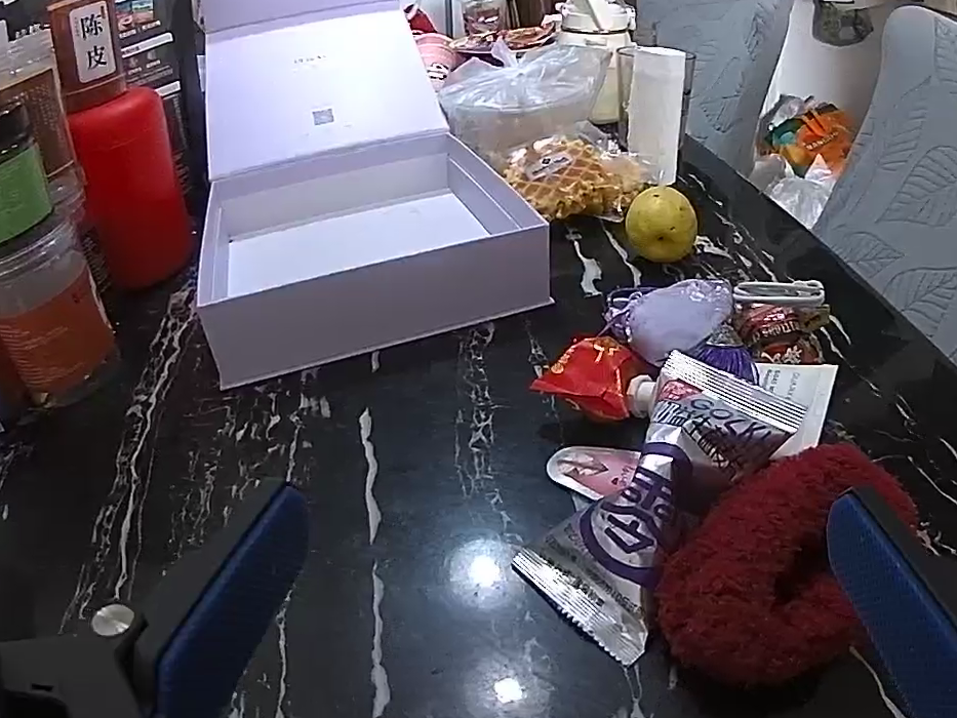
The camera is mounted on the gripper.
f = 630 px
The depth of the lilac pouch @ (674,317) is 13 in.
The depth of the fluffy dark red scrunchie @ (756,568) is 7 in.
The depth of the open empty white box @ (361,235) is 20 in.
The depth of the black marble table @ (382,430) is 13 in.
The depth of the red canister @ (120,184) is 15 in.
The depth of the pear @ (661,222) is 17 in.
